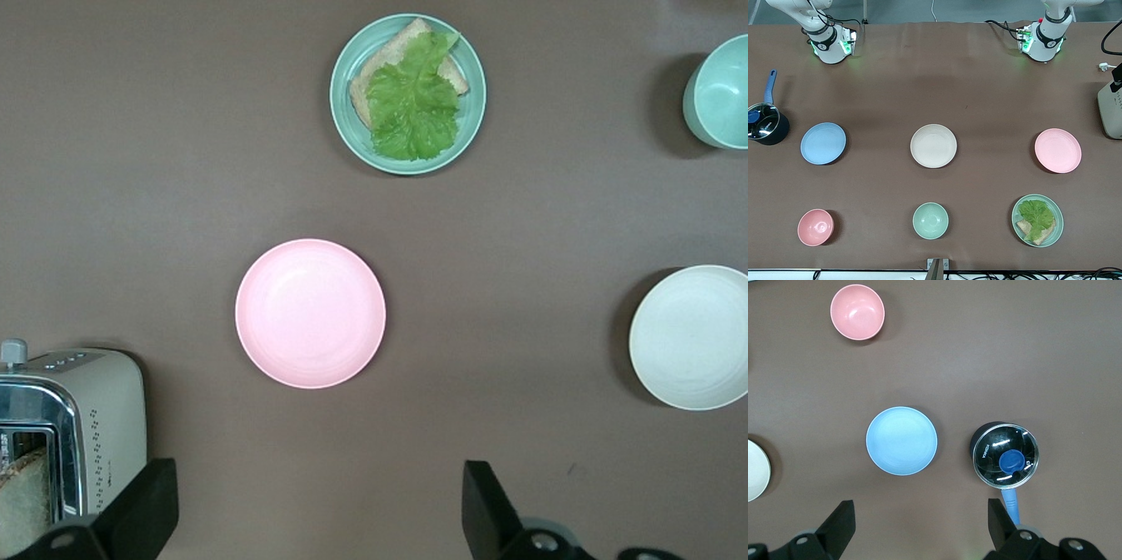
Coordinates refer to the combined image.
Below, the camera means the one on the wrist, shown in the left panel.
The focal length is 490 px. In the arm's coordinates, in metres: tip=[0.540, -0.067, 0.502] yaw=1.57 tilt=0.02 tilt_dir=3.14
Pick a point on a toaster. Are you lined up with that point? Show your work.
Toaster: at (53, 427)
Going straight down, the gripper lands at: (344, 328)
Error right in the picture ≈ -0.290 m
Error up in the picture ≈ -0.074 m
Picture right, in the arm's axes = (cos(yaw), sin(yaw)) = (cos(1.57), sin(1.57)) = (0.001, 1.000)
Picture up, in the arm's axes = (-sin(yaw), cos(yaw)) = (-1.000, 0.001)
Move = error right · picture right + error up · picture up = -0.290 · (0.001, 1.000) + (-0.074) · (-1.000, 0.001) = (0.074, -0.290) m
Goal = tip + move = (0.540, -0.067) + (0.074, -0.290) = (0.614, -0.357) m
Distance to move = √(0.074² + (-0.290)²) = 0.299 m
Lined up (within 0.02 m)? 0.299 ≥ 0.02, so no
